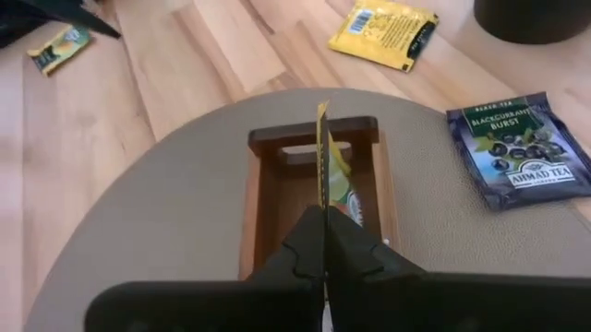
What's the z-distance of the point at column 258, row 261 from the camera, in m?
0.155 meters
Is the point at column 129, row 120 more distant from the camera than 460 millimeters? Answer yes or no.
no
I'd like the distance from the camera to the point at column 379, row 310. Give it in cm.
5.4 centimeters
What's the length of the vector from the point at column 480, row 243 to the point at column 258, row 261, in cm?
12.9 centimeters
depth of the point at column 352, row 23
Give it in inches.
10.4 inches
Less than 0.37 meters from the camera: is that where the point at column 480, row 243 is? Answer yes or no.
yes
